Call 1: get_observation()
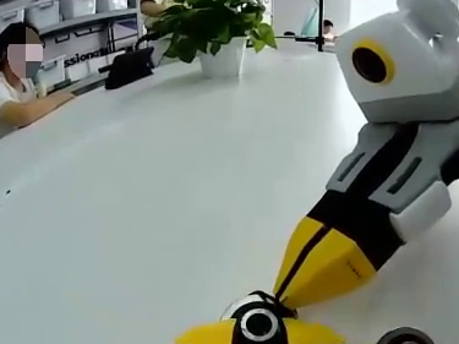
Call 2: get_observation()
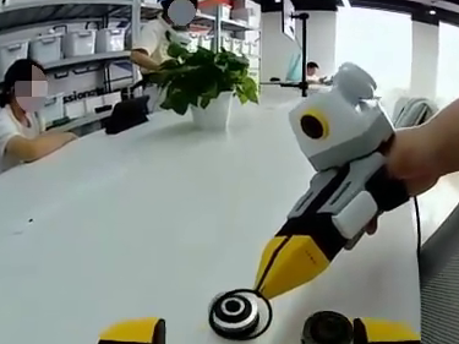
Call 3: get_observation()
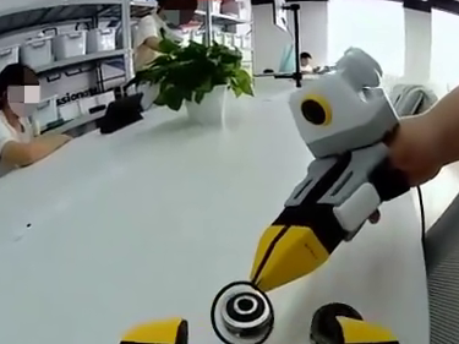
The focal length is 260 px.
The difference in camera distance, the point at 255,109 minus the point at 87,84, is -1487 millimeters.
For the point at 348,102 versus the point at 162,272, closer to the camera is the point at 348,102.
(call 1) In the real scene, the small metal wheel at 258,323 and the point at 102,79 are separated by 2273 millimeters, point to point.
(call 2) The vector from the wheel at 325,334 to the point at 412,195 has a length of 156 millimeters.
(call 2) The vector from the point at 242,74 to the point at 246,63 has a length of 46 millimeters.
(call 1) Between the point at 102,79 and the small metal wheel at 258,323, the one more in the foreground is the small metal wheel at 258,323.
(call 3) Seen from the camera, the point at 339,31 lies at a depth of 4377 millimeters.
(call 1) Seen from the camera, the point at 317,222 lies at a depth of 132 millimeters.
